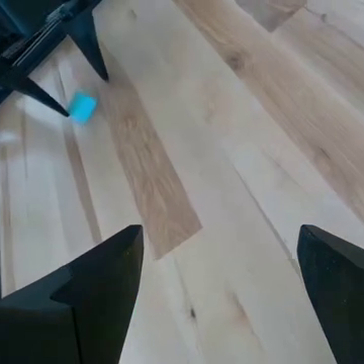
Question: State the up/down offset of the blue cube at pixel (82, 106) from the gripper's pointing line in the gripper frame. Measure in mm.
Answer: 8 mm up

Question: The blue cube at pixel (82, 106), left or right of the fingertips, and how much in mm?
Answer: 138 mm left

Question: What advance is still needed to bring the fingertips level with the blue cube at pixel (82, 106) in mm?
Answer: about 294 mm

